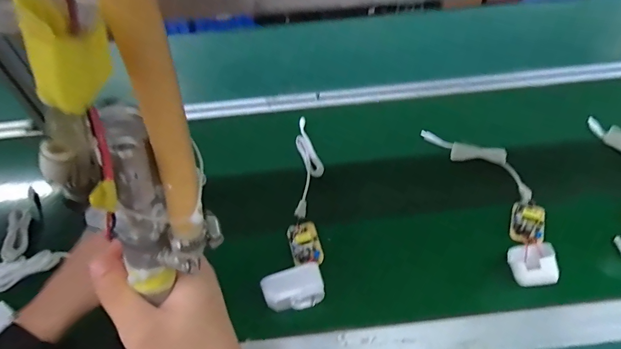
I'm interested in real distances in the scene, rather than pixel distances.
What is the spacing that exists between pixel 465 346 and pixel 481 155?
0.29 m

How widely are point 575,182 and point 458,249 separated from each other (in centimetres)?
25.2

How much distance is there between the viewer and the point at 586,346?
375mm

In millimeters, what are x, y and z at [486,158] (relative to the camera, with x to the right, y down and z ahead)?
(273, -24, 554)

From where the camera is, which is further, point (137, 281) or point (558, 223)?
point (558, 223)

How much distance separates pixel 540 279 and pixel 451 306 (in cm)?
11.9

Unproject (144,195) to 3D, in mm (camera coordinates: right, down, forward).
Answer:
(-74, 9, 161)

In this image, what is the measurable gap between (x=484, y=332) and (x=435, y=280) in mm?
83

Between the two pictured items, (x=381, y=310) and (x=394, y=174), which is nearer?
(x=381, y=310)

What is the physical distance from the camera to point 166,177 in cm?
16.4

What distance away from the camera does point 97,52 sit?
0.372 feet

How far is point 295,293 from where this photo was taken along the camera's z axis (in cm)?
39.9

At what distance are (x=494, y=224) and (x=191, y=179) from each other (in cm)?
43.4

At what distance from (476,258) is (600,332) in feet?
0.45

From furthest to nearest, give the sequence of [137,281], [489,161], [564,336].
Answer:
1. [489,161]
2. [564,336]
3. [137,281]

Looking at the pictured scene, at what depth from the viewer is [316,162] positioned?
0.56 meters

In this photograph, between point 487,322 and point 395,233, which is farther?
point 395,233

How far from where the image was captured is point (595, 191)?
0.54 metres

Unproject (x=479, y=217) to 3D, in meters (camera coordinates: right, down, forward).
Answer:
(0.225, 0.057, 0.475)

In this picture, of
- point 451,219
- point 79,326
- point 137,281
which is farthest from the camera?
point 451,219

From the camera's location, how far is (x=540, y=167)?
1.860 ft

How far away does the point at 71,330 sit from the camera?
343 mm

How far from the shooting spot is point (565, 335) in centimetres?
38.3
